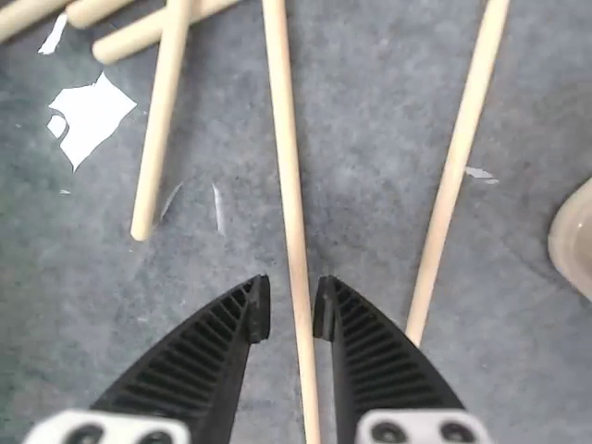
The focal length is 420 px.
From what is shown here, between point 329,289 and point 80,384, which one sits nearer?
point 329,289

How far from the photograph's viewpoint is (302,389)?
15.1cm

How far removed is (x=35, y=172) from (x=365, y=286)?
4.23 inches

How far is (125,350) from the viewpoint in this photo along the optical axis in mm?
147

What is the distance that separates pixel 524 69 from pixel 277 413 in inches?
5.58

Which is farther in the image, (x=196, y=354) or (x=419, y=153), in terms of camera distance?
(x=419, y=153)

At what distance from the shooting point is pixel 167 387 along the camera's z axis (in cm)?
8.5

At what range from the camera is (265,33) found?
0.358 feet

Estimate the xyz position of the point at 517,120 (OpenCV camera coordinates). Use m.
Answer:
(0.062, -0.029, 0.121)

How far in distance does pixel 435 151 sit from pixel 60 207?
114mm

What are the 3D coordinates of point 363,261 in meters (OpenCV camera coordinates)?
(0.019, 0.013, 0.136)

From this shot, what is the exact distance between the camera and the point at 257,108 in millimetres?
119

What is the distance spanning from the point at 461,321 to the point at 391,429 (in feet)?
0.268

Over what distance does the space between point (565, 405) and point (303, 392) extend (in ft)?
0.332

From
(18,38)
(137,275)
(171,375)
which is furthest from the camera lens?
(137,275)

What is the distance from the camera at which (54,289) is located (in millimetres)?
137

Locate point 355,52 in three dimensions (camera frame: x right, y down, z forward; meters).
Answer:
(0.014, -0.046, 0.114)

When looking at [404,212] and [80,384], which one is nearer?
[404,212]

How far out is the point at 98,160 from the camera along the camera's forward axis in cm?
12.3

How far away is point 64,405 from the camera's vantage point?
15.5cm

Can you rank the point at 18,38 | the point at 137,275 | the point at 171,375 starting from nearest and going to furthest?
the point at 171,375, the point at 18,38, the point at 137,275

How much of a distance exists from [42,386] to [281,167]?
0.396ft

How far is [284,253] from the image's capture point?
0.135 metres
